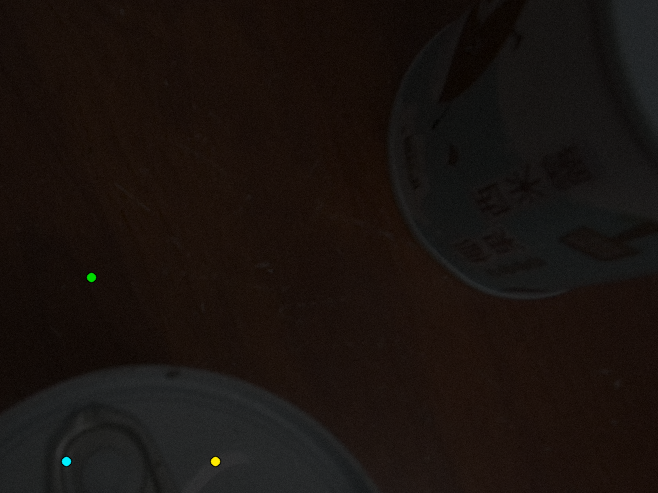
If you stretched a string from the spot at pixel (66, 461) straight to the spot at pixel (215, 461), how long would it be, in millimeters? ~20 millimeters.
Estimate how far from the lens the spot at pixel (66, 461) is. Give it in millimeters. ~61 millimeters.
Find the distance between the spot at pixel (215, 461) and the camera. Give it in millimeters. ~69 millimeters.
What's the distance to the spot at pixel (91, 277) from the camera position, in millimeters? ~123 millimeters.
